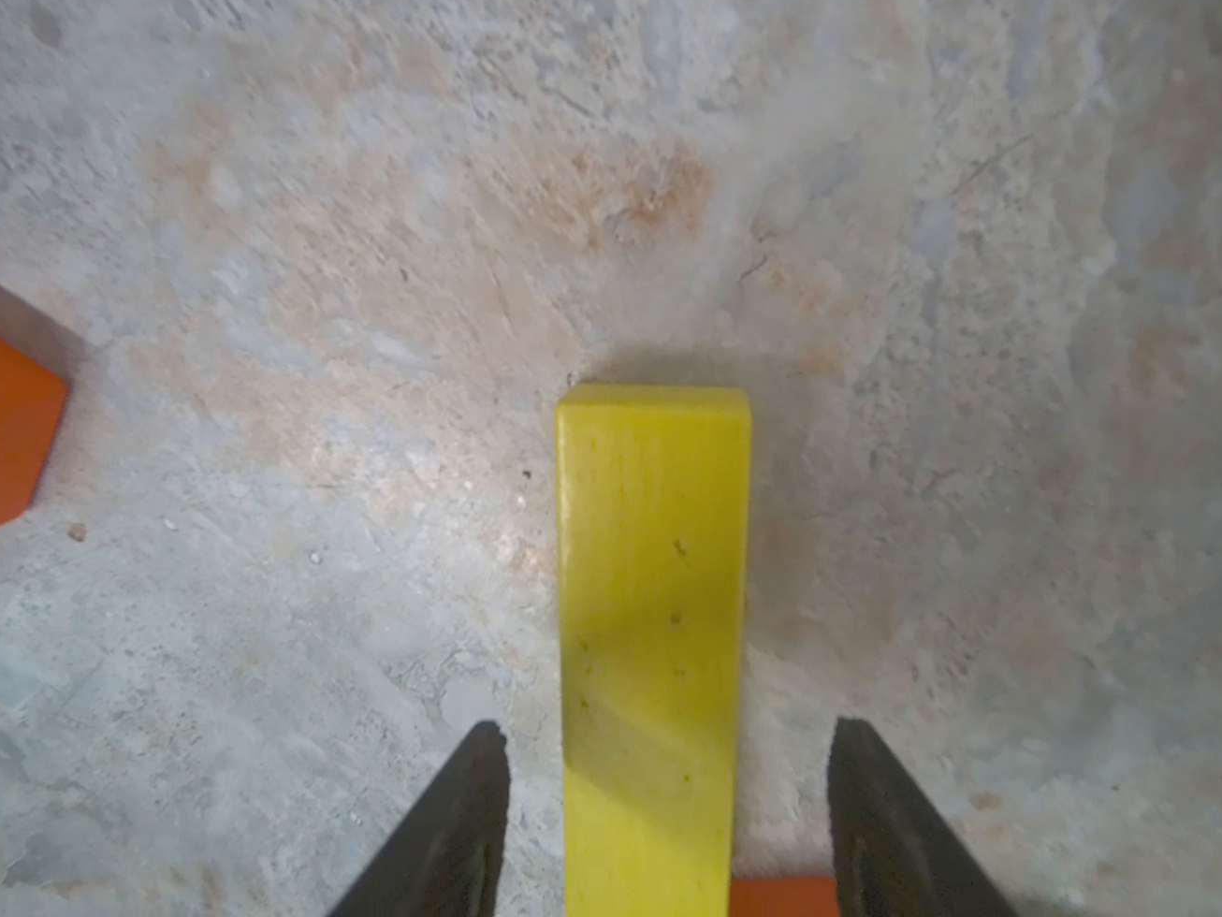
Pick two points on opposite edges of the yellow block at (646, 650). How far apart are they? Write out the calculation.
Actual size ≈ 2.9 cm
Edges: (560, 650), (740, 650)
Size in pixels = 740 - 560 = 180 px
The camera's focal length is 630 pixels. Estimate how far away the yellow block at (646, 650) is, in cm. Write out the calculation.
Distance from the camera = focal length * actual size / size in pixels = 630 * 2.9 / 180 = 10.2 cm
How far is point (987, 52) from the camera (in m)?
0.093
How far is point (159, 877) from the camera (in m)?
0.137
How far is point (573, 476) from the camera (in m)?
0.095
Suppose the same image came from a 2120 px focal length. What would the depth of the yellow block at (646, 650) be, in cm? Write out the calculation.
Distance from the camera = focal length * actual size / size in pixels = 2120 * 2.9 / 180 = 34.2 cm
